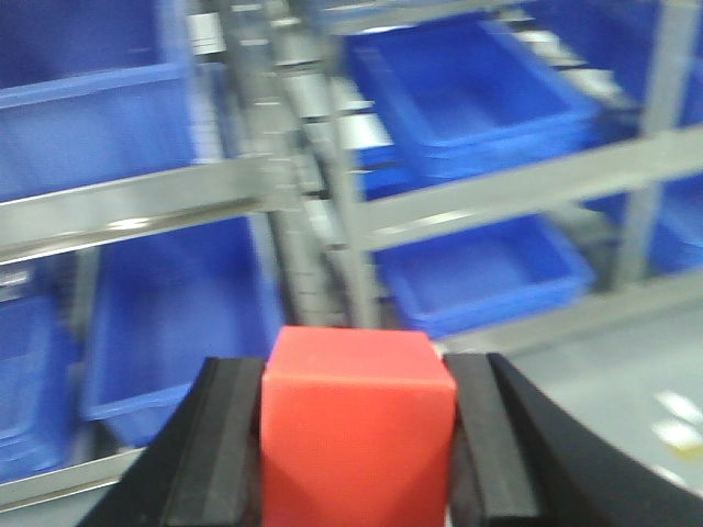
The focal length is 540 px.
1. Compute the norm of the vector from the red block at (357, 401) to the surface at (162, 384). Use centimeters.
125.2 centimetres.
2. Compute the norm of the vector from the surface at (508, 153) to the surface at (462, 414). Use centimeters.
95.0 centimetres.
3. Compute the norm of the vector from the surface at (417, 270) to the surface at (19, 445). Use centimeters.
93.8 centimetres.
4. Compute the norm of the vector from the surface at (481, 279) to the surface at (288, 401). Use centimeters.
130.4 centimetres.
5. Out of the red block at (357, 401) and the surface at (19, 445), which is closer in?
The red block at (357, 401).
